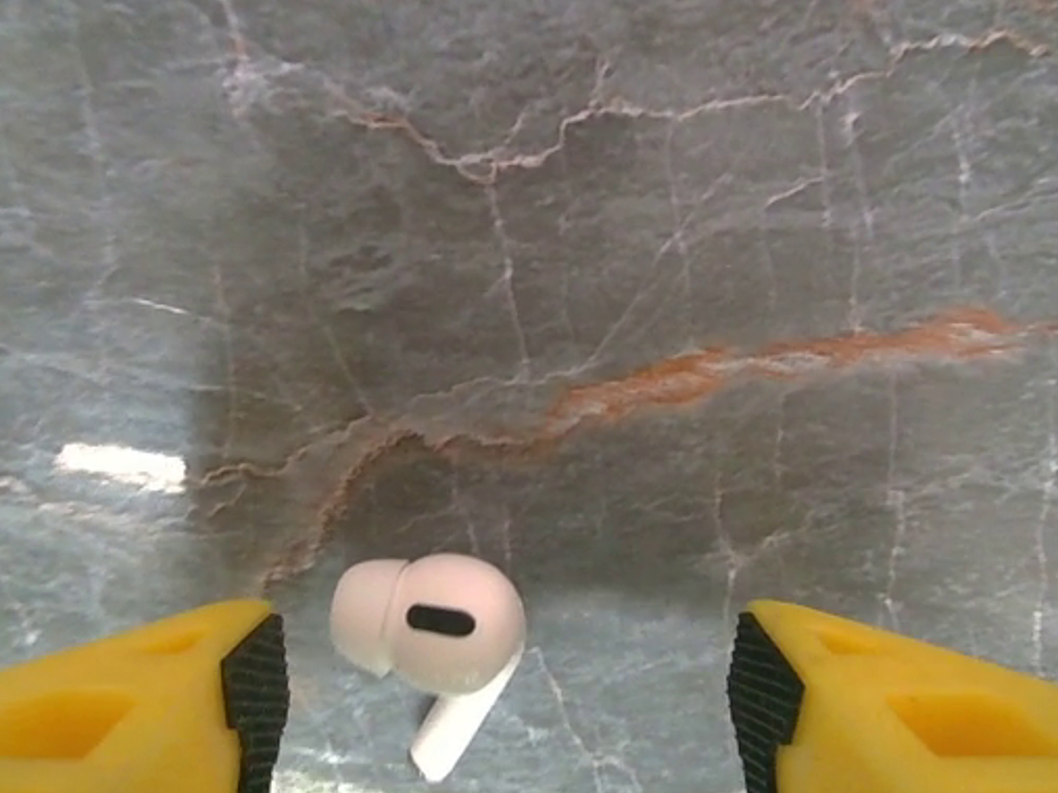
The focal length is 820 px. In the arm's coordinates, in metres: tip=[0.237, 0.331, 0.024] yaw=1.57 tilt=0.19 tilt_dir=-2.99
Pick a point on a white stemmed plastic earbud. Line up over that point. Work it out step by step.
White stemmed plastic earbud: pixel (439, 620)
Where the gripper would land: (508, 638)
Error right in the image ~ -0.007 m
Error up in the image ~ 0.005 m
Image right, in the arm's axes = (cos(yaw), sin(yaw)) = (cos(1.57), sin(1.57)) = (0.001, 1.000)
Image up, in the arm's axes = (-sin(yaw), cos(yaw)) = (-1.000, 0.001)
Move = error right * image right + error up * image up = -0.007 * (0.001, 1.000) + 0.005 * (-1.000, 0.001) = (-0.005, -0.007) m
New position = tip + move = (0.237, 0.331) + (-0.005, -0.007) = (0.232, 0.324) m
Length of the move = sqrt((-0.005)**2 + (-0.007)**2) = 0.009 m
Lined up to begin with (within 0.02 m)? 0.009 < 0.02, so yes
